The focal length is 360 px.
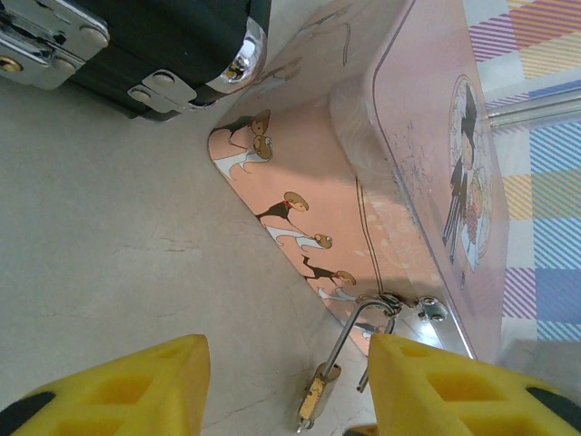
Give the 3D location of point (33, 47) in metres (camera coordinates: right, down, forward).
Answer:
(-0.060, -0.041, 0.084)

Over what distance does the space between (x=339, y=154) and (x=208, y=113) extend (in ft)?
0.243

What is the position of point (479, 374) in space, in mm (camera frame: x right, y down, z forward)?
(38, 30, 69)

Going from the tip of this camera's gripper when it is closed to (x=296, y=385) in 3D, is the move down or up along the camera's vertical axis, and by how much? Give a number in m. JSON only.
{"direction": "down", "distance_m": 0.065}

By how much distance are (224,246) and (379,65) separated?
0.346ft

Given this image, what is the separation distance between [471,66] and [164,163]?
0.716 ft

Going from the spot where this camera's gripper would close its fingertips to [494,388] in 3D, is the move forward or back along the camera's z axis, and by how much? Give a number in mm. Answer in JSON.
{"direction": "back", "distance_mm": 29}

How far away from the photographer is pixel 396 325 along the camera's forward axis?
0.211 meters

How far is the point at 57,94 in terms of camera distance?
0.122m

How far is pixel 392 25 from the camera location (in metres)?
0.143

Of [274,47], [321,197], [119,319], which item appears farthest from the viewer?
[274,47]

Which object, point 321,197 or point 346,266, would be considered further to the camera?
point 346,266

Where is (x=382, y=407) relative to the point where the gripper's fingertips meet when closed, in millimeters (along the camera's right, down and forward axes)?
(22, 8, -11)

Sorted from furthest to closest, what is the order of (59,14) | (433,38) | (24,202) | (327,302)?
(327,302)
(433,38)
(24,202)
(59,14)

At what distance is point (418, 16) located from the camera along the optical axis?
164 mm

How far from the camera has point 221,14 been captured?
90 mm

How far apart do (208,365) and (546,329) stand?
687mm

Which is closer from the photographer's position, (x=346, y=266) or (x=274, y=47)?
(x=346, y=266)

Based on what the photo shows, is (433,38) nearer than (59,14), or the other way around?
(59,14)

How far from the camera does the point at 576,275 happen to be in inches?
22.85

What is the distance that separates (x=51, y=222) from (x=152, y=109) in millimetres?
51

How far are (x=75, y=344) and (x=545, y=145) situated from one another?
0.792m

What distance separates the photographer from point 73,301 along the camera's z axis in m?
0.123

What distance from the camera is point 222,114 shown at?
0.587 feet

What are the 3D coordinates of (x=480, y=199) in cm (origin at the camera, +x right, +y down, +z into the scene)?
(13.3, -1.3, 24.1)

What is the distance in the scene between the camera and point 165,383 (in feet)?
0.214

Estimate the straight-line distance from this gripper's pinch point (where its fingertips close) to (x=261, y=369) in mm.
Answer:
110
